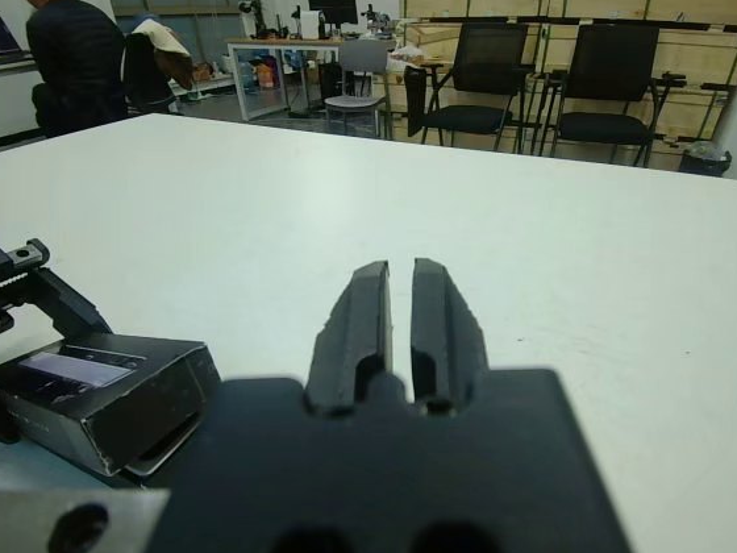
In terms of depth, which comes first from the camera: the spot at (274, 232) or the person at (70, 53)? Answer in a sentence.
The spot at (274, 232) is in front.

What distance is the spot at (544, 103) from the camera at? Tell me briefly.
2.354 metres or so.

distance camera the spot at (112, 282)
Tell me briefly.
About 0.326 metres.

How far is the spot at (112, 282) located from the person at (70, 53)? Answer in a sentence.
The distance is about 2.180 metres.

